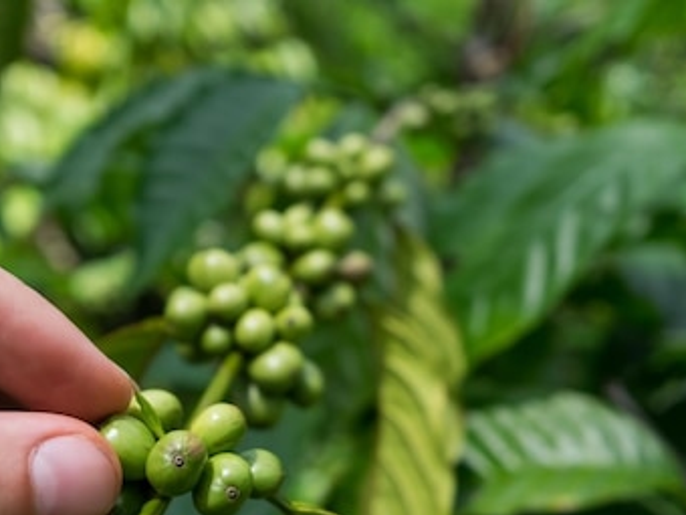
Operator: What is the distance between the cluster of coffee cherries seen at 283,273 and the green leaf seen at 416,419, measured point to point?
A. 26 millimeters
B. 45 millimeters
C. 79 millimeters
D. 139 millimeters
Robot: B.
